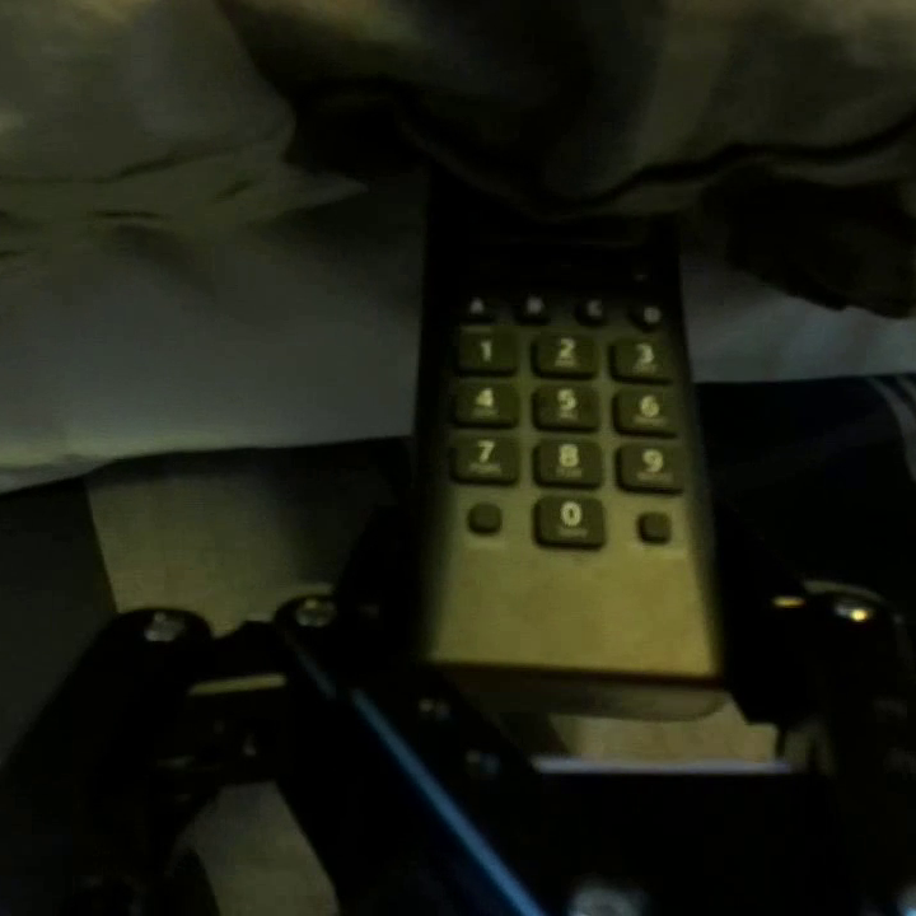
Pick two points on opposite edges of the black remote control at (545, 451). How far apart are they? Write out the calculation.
Real size: about 4.2 cm
Edge pixels: (417, 451), (701, 451)
Apparent size = 701 - 417 = 284 px
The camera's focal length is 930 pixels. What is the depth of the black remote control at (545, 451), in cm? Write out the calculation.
Distance = focal length * real size / apparent size = 930 * 4.2 / 284 = 13.8 cm
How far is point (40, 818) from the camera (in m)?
0.086
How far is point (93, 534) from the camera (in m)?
0.225
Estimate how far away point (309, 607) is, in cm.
12.4
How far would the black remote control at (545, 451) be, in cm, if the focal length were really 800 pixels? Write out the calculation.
Distance = focal length * real size / apparent size = 800 * 4.2 / 284 = 11.8 cm
